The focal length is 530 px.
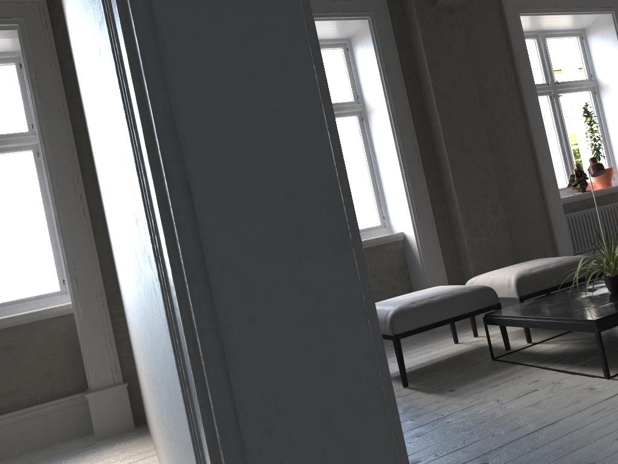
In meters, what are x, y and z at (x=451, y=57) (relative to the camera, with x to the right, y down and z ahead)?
(1.05, -1.53, 4.70)

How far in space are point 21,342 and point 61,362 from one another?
286 mm

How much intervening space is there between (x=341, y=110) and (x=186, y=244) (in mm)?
4439

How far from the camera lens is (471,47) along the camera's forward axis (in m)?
5.06

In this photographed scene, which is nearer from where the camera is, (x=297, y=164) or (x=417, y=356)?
(x=297, y=164)

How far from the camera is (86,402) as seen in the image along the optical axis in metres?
3.65

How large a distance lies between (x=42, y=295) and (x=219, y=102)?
380cm

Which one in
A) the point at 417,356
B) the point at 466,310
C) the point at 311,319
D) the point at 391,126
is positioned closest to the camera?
the point at 311,319

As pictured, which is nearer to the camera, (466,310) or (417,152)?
(466,310)

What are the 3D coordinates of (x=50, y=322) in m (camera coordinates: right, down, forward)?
(-1.92, 0.62, 3.64)

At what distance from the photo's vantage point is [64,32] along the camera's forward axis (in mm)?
3670

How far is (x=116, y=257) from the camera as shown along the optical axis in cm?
290

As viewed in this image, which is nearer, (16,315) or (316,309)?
(316,309)

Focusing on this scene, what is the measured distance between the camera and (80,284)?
11.5 ft

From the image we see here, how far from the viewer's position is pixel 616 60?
19.5ft

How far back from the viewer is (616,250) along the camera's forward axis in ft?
10.3

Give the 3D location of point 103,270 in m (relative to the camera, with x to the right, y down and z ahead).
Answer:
(-1.54, 0.26, 3.60)

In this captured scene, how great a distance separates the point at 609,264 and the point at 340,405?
2972 mm

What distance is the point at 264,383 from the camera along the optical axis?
0.57m

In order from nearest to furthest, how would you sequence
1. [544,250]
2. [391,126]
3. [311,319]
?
1. [311,319]
2. [391,126]
3. [544,250]

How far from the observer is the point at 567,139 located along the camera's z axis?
593 cm

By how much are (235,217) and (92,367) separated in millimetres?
3383

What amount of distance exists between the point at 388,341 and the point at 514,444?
2.50m
